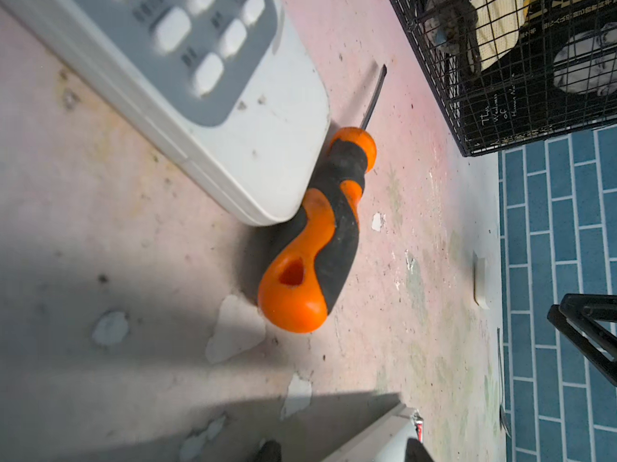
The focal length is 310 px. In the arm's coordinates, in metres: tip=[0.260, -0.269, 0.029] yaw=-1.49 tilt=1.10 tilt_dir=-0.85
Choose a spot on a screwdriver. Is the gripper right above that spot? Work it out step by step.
Screwdriver: at (315, 241)
Going straight down, the gripper lands at: (286, 440)
Offset right in the picture ~ -0.013 m, after correcting for the viewing angle (in raw pixels, the point is right of the landing spot)
Offset up in the picture ~ 0.058 m
Picture right, in the arm's axes = (cos(yaw), sin(yaw)) = (cos(-1.49), sin(-1.49)) = (0.081, -0.997)
Picture up, in the arm's axes = (-sin(yaw), cos(yaw)) = (0.997, 0.081)
Move = offset right * picture right + offset up * picture up = -0.013 * (0.081, -0.997) + 0.058 * (0.997, 0.081) = (0.057, 0.018) m
Goal = tip + move = (0.260, -0.269) + (0.057, 0.018) = (0.317, -0.251) m
Distance to move = sqrt(0.057**2 + 0.018**2) = 0.060 m
Lined up (within 0.02 m)? 0.060 >= 0.02, so no
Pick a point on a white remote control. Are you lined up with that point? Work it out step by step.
White remote control: at (181, 42)
Going straight down, the gripper lands at: (286, 440)
Offset right in the picture ~ -0.050 m
Offset up in the picture ~ 0.092 m
Picture right, in the arm's axes = (cos(yaw), sin(yaw)) = (cos(-1.49), sin(-1.49)) = (0.081, -0.997)
Picture up, in the arm's axes = (-sin(yaw), cos(yaw)) = (0.997, 0.081)
Move = offset right * picture right + offset up * picture up = -0.050 * (0.081, -0.997) + 0.092 * (0.997, 0.081) = (0.088, 0.057) m
Goal = tip + move = (0.260, -0.269) + (0.088, 0.057) = (0.348, -0.212) m
Distance to move = sqrt(0.088**2 + 0.057**2) = 0.105 m
Lined up (within 0.02 m)? 0.105 >= 0.02, so no
